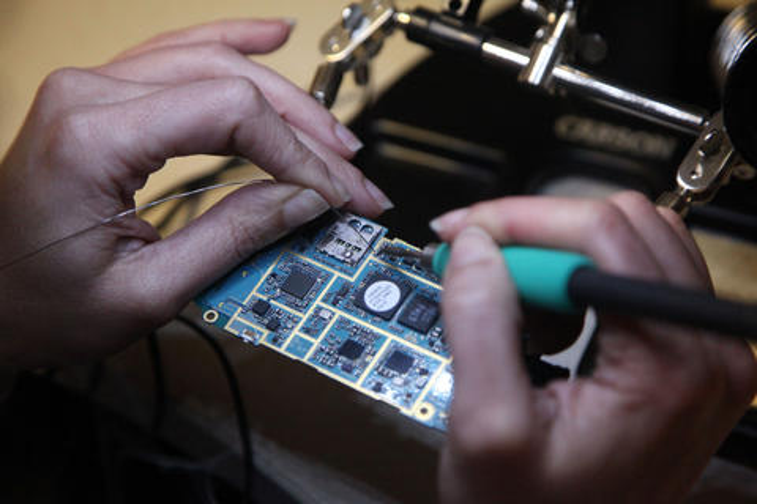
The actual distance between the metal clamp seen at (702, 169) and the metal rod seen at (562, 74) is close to 5.9 cm.
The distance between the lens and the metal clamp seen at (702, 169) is 34.6 cm.
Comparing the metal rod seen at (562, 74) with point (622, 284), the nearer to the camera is point (622, 284).
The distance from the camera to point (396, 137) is 45.6 cm.
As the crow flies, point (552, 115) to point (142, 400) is 21.4 cm.
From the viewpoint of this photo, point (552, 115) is 44.9 cm away.
